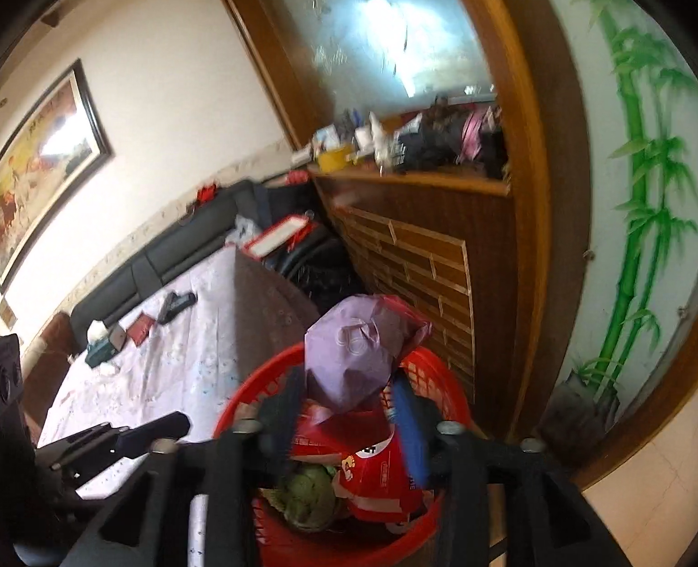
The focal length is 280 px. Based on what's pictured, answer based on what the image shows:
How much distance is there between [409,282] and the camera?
2.190 feet

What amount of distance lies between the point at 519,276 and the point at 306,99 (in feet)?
4.14

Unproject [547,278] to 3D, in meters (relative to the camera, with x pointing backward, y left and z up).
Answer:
(-0.293, -0.256, 0.011)

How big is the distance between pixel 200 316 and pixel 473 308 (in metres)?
0.52

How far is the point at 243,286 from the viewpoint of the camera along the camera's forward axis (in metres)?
0.57

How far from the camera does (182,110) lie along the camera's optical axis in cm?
130.4

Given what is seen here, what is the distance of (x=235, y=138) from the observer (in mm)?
1522

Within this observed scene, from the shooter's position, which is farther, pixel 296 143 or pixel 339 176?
pixel 296 143

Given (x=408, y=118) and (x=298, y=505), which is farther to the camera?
(x=408, y=118)

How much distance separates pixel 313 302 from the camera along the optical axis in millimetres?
1050

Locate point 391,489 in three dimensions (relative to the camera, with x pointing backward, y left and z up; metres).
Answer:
(-0.160, -0.032, -0.148)

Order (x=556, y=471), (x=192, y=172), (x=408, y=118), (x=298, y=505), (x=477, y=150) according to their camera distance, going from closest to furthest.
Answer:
(x=556, y=471) < (x=298, y=505) < (x=477, y=150) < (x=408, y=118) < (x=192, y=172)

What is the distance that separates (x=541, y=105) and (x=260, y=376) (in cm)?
38.6

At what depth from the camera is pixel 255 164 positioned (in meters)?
1.63

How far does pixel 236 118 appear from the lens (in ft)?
4.81

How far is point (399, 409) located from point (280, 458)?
0.05 meters

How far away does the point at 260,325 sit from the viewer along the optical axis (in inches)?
19.63

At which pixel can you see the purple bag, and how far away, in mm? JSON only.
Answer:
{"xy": [350, 351], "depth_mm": 106}
